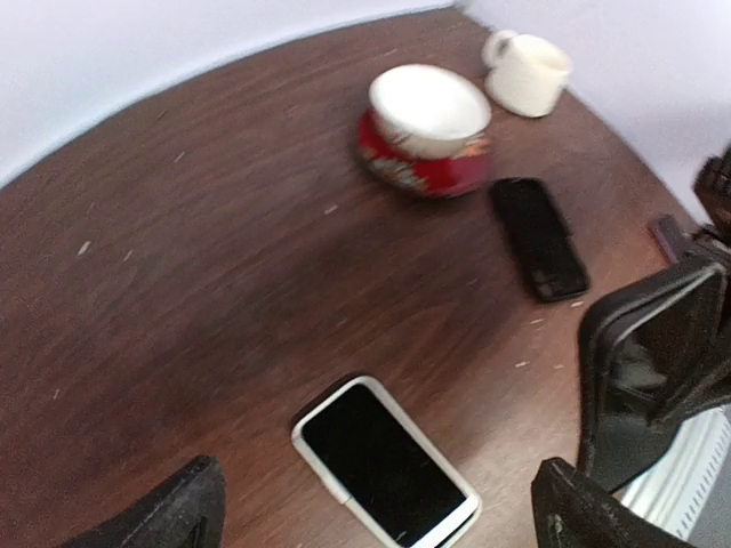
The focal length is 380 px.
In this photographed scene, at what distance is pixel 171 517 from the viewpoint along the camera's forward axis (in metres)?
0.07

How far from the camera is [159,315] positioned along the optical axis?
29.3 cm

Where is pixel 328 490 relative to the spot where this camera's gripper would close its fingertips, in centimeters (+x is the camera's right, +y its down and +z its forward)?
(-3.7, 10.2, 16.9)

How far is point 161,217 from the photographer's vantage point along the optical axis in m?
0.33

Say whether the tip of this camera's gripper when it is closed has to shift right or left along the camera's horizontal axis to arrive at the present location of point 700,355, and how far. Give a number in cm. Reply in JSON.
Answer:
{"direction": "right", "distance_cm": 14.4}

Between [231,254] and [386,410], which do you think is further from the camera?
[231,254]

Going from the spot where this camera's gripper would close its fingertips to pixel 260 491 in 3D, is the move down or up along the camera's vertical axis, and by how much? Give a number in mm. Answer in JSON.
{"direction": "down", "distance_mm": 102}

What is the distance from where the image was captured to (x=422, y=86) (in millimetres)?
385

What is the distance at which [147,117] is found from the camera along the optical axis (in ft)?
1.25

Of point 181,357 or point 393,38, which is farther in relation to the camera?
point 393,38

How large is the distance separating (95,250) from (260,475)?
0.855ft

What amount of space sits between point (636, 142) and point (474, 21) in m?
0.38

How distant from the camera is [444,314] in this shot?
34.0cm

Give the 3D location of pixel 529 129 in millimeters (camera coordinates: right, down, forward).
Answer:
(215, -218, 480)

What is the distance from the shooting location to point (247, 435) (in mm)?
269

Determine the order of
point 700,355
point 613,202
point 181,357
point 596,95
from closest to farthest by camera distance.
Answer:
point 700,355
point 181,357
point 613,202
point 596,95

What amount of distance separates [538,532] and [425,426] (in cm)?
21.5

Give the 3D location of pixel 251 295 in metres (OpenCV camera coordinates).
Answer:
(-0.106, 0.008, 0.316)

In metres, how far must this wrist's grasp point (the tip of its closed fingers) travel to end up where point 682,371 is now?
0.14

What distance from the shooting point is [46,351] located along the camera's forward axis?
0.842 ft

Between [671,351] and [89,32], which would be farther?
[89,32]

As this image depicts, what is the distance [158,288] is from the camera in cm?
30.3

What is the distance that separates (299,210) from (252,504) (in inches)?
10.30

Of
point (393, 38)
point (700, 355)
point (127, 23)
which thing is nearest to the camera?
point (700, 355)

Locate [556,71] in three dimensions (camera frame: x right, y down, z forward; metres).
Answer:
(0.242, -0.287, 0.422)

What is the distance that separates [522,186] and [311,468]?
369 millimetres

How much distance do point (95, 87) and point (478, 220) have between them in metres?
0.49
